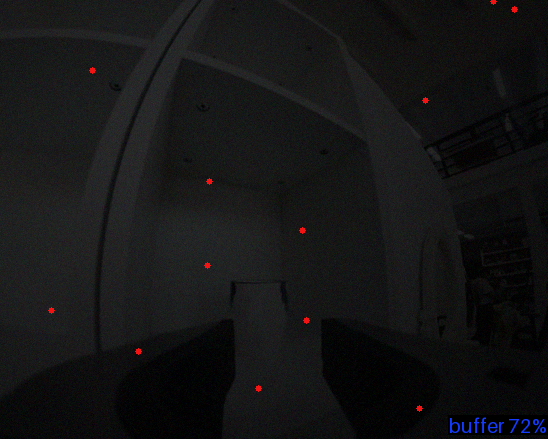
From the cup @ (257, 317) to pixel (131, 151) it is 20.6 cm.
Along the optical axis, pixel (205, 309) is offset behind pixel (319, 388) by 18.5 cm.
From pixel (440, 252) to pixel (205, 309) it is 132.3 cm.
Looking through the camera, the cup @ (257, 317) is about 21.7 cm away.
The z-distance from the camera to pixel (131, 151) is 11.4 cm.
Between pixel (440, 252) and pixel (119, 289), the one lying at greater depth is pixel (440, 252).
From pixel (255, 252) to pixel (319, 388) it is 28.5 cm.
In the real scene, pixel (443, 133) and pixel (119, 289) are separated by 635.6 cm, point to point.
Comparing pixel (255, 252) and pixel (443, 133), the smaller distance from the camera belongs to pixel (255, 252).
